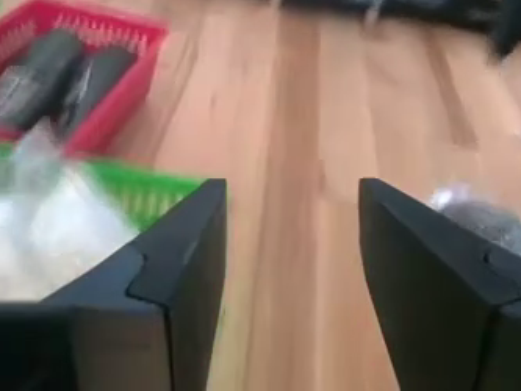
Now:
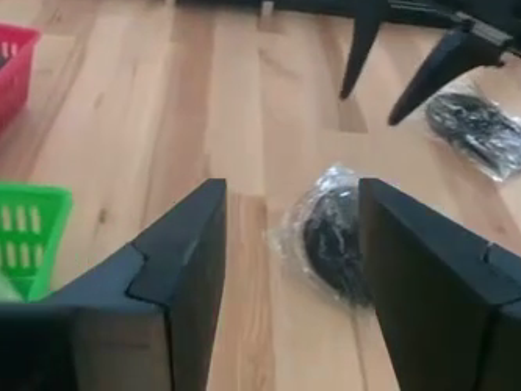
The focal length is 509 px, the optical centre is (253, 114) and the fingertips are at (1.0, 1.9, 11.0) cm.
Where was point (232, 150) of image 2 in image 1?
[345, 156]
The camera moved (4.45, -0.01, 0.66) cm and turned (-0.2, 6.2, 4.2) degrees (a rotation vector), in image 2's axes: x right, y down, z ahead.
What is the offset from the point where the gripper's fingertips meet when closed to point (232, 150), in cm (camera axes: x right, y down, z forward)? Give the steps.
Same point in image 1: (345, 156)
Lens distortion: small
Without the rotation = (345, 156) rotated by (0.2, -6.2, -4.2) degrees = (292, 149)
Parallax in x = 292 - 232 = 60 px
Pixels from centre = 292 - 253 = 39 px
Depth = (focal length * move right - pixels from centre * move ahead) / parallax = (509 * 4.45 - 39 * 0.66) / 60 = (2265.05 - 25.74) / 60 = 2239.31 / 60 = 37.3 cm
Right of the camera = (x - centre x) * depth / focal length = (232 - 253) * 37.3 / 509 = -1.5 cm
Down from the camera = (y - centre y) * depth / focal length = (150 - 114) * 37.3 / 509 = 2.6 cm
From the fingertips = (right, down, depth) - fingertips = (-1.5, 2.6, 37.3) - (1.0, 1.9, 11.0) = (-2.5, 0.7, 26.3) cm
Between the fingers? no
